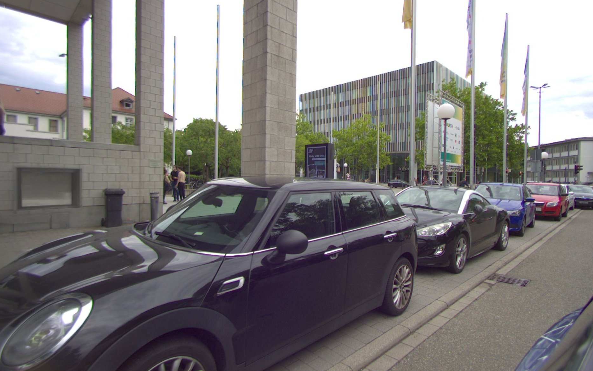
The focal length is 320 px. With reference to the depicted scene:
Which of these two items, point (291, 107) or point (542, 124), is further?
point (542, 124)

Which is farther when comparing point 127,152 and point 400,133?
point 400,133

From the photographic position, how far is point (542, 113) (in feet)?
145

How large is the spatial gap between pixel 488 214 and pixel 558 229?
648cm

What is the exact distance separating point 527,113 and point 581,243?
1565cm

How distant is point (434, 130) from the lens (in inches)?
611

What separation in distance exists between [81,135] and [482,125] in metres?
35.2

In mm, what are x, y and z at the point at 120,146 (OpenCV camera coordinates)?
(-4691, -987, 8422)

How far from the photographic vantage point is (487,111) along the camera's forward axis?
3207cm

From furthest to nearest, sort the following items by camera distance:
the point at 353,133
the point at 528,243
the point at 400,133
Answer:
the point at 400,133, the point at 353,133, the point at 528,243

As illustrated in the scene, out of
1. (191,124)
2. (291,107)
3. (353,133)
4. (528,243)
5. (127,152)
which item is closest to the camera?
(291,107)

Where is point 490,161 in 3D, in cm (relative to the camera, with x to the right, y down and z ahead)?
(1907, -228, 3106)

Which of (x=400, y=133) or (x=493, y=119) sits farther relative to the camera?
(x=400, y=133)

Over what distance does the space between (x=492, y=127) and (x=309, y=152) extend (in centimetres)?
2887

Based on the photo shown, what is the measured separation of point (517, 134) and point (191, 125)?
3046cm

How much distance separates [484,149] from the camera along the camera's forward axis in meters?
31.3

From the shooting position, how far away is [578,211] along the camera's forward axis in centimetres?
1683

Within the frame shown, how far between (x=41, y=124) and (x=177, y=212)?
67918 mm

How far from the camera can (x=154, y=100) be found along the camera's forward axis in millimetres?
8996

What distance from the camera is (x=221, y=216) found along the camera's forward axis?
354 cm

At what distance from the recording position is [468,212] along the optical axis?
5.55m

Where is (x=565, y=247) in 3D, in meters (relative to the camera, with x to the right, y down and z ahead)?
(6.32, 1.40, 7.46)

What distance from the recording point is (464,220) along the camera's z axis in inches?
208
